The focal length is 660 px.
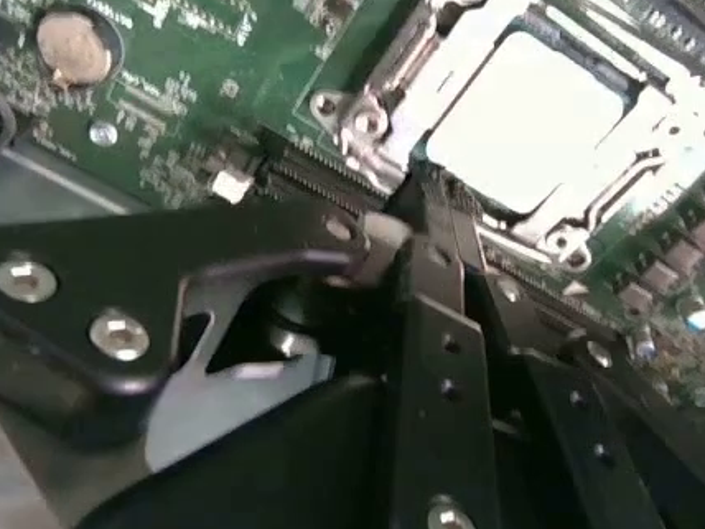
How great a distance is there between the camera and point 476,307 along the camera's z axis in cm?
11.8

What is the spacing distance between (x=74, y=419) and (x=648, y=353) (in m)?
0.20

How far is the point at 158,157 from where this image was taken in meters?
0.20

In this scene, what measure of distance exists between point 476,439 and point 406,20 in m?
0.12

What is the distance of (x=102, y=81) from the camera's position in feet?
0.61

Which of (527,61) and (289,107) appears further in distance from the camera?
(289,107)

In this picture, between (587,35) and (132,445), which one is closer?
(132,445)

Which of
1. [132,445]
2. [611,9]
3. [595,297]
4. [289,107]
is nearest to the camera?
[132,445]

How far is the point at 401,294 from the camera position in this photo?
104 mm

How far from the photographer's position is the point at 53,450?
0.07 metres

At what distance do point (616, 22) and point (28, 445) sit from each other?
0.16 metres

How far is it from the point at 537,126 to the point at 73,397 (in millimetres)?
142

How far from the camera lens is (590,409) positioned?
9.1 centimetres

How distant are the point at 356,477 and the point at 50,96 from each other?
168mm

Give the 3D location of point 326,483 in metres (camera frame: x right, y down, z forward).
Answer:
(-0.003, 0.023, 0.071)

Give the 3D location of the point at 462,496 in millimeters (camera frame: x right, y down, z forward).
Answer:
(11, 24, 67)

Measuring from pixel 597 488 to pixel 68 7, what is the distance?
172mm

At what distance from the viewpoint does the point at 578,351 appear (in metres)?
0.11

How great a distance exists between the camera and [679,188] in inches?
7.44

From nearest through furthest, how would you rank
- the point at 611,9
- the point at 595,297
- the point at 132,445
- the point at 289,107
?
the point at 132,445 → the point at 611,9 → the point at 289,107 → the point at 595,297

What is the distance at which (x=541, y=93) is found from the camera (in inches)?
6.64

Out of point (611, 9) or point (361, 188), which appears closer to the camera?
point (611, 9)

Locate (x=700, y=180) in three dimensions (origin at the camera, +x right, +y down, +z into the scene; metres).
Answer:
(0.103, -0.025, 0.187)
